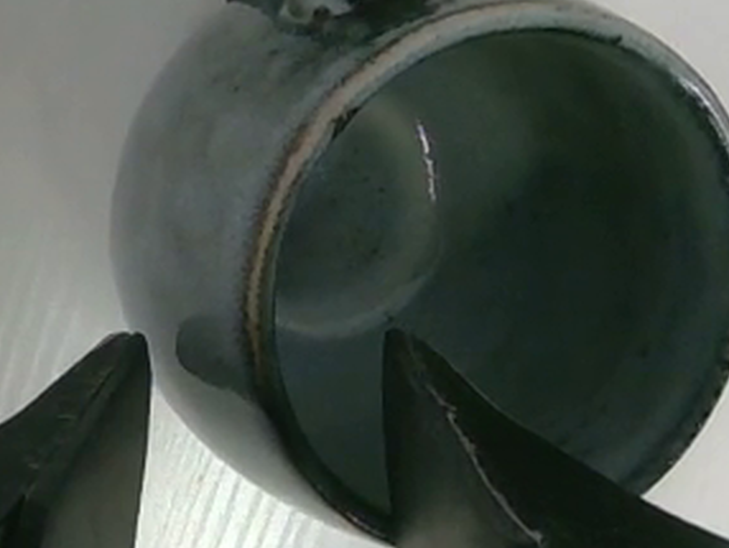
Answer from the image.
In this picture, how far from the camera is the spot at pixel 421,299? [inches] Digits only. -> 8.1
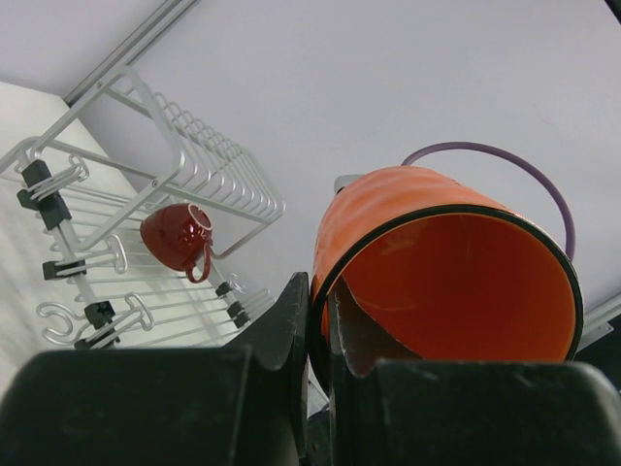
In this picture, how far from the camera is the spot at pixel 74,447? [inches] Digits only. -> 1.2
